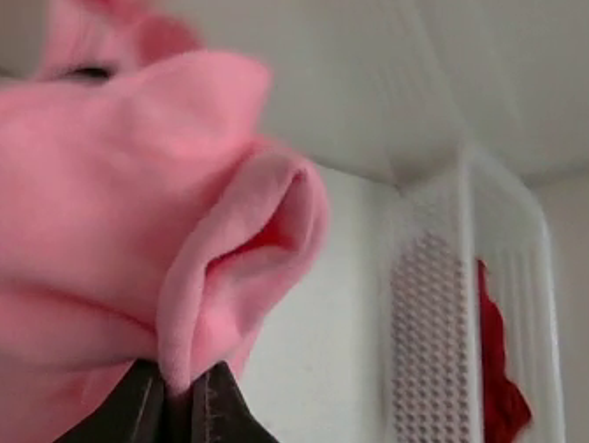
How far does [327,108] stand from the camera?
52.3 cm

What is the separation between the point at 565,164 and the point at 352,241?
0.252m

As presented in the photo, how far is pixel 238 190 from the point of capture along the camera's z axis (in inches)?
6.22

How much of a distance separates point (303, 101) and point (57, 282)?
38.8cm

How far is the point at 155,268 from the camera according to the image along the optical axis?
0.144 metres

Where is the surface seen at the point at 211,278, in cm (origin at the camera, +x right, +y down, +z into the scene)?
(-1.8, 1.3, 15.2)

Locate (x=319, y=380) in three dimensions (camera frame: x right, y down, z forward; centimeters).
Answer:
(2.0, 13.2, 56.9)

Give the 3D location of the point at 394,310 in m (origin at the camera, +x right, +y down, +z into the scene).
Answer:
(0.091, 0.083, 0.651)

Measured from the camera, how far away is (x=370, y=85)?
1.648ft

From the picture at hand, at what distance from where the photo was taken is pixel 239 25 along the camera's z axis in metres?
0.395

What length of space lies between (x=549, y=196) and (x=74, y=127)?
75.1 cm

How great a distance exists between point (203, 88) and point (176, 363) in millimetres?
63

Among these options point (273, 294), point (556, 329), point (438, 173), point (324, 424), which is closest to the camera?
point (273, 294)

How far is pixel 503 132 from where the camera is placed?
633 mm

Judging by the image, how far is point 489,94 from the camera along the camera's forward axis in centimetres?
55.2

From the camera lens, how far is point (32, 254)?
0.128 metres

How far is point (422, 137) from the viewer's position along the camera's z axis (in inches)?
24.08

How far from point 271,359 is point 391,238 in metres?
0.204

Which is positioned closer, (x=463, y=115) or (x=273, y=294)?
(x=273, y=294)

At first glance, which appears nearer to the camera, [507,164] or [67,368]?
[67,368]

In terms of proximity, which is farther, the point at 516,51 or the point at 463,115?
the point at 463,115

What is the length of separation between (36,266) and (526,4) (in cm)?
38.5

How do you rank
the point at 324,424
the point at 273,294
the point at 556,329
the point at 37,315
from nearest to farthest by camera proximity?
the point at 37,315
the point at 273,294
the point at 324,424
the point at 556,329
